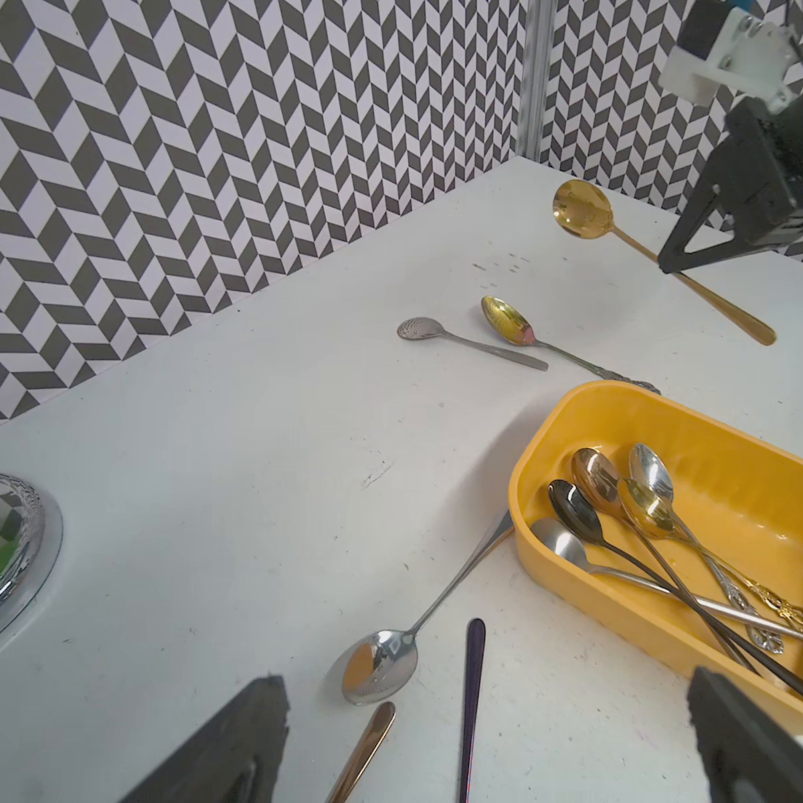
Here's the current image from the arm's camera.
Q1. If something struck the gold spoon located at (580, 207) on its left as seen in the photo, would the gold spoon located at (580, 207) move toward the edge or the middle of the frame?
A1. the edge

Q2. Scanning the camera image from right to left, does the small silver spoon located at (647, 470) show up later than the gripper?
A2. no

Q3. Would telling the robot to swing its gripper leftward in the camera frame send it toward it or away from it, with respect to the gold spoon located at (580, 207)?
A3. away from it

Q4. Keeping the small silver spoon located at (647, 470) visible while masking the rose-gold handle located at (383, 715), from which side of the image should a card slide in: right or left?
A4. left

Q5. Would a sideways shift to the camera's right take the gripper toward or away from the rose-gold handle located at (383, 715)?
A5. away from

